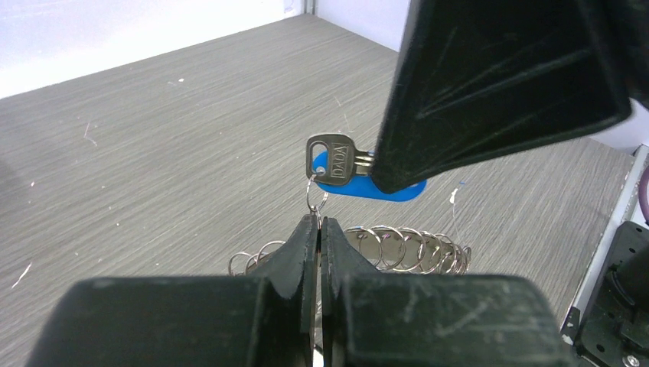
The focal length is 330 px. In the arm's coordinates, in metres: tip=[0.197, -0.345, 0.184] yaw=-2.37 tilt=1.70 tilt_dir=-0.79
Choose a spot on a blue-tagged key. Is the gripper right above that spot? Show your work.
Blue-tagged key: at (339, 167)
Where the gripper would land: (304, 362)
Offset right in the picture ≈ 0.006 m
Offset up in the picture ≈ 0.008 m
Picture right, in the arm's axes = (cos(yaw), sin(yaw)) = (cos(-2.37), sin(-2.37)) = (-0.717, -0.697)
Picture up, in the arm's axes = (-sin(yaw), cos(yaw)) = (0.697, -0.717)
Move = offset right × picture right + offset up × picture up = 0.006 × (-0.717, -0.697) + 0.008 × (0.697, -0.717) = (0.001, -0.010) m
Target = tip + move = (0.197, -0.345) + (0.001, -0.010) = (0.198, -0.355) m
Length of the move = √(0.001² + (-0.010)²) = 0.010 m
Lined up (within 0.02 m)? 0.010 < 0.02, so yes
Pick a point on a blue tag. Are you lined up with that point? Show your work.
Blue tag: at (361, 187)
Where the gripper would land: (304, 362)
Offset right in the picture ≈ 0.017 m
Offset up in the picture ≈ 0.006 m
Picture right, in the arm's axes = (cos(yaw), sin(yaw)) = (cos(-2.37), sin(-2.37)) = (-0.717, -0.697)
Picture up, in the arm's axes = (-sin(yaw), cos(yaw)) = (0.697, -0.717)
Move = offset right × picture right + offset up × picture up = 0.017 × (-0.717, -0.697) + 0.006 × (0.697, -0.717) = (-0.008, -0.016) m
Target = tip + move = (0.197, -0.345) + (-0.008, -0.016) = (0.189, -0.361) m
Length of the move = √((-0.008)² + (-0.016)²) = 0.018 m
Lined up (within 0.02 m)? 0.018 < 0.02, so yes
